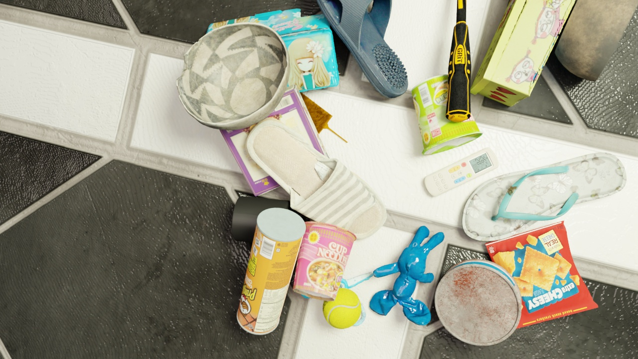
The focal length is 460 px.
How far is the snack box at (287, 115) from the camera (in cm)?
77.5
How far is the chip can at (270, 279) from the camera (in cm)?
74.1
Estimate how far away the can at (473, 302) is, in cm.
74.1
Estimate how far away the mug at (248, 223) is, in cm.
79.6
